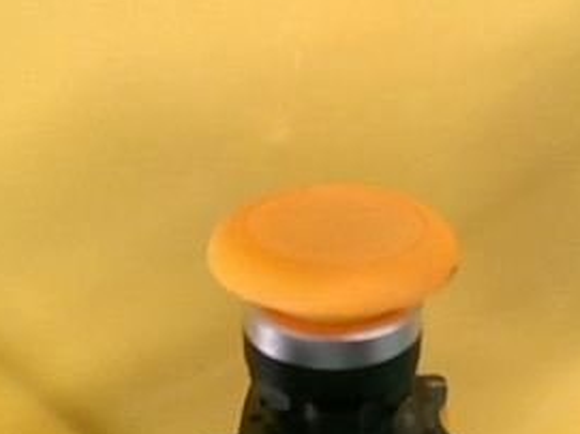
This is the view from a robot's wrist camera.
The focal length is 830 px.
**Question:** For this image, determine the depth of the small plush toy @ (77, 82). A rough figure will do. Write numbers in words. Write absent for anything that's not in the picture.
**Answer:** absent

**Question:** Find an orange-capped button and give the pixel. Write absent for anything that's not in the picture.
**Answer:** (332, 253)

